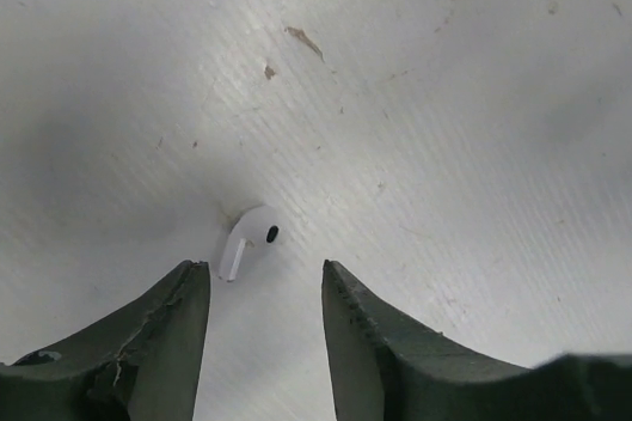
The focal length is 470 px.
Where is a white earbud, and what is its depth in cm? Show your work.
Location: (255, 230)
Edges: (219, 265), (274, 212)
Size in pixels = √((274 − 219)² + (265 − 212)²) = 76 px
Real size ≈ 2.8 cm
Distance = focal length × real size ÷ size in pixels = 470 × 2.8 ÷ 76 = 17.3 cm
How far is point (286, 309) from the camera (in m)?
0.18
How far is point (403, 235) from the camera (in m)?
0.19
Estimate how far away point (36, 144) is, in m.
0.15
